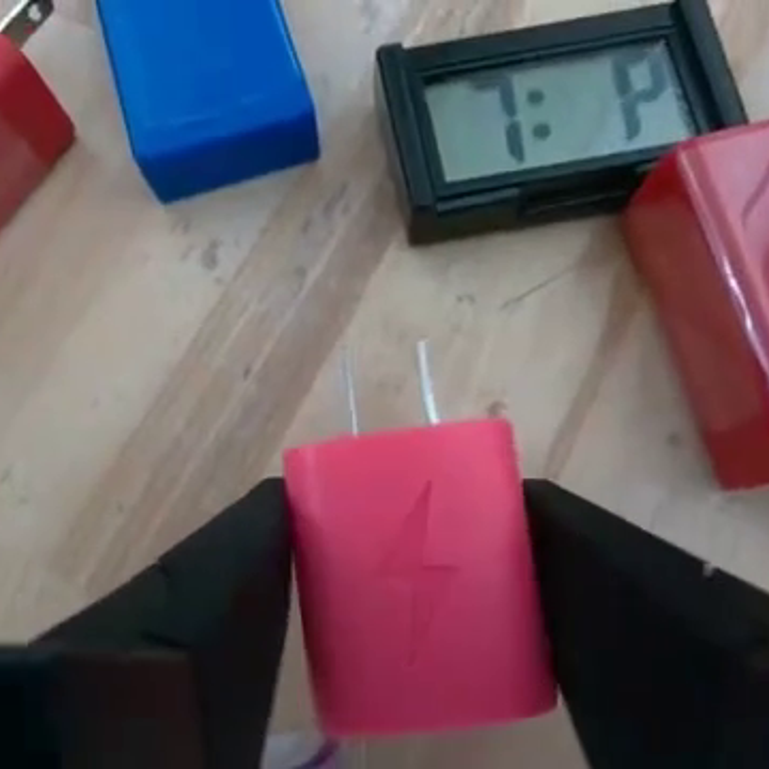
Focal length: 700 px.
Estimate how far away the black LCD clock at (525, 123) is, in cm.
12.6
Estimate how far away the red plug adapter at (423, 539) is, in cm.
9.1
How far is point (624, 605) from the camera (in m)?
0.072
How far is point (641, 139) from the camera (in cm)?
12.5
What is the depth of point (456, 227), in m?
0.132
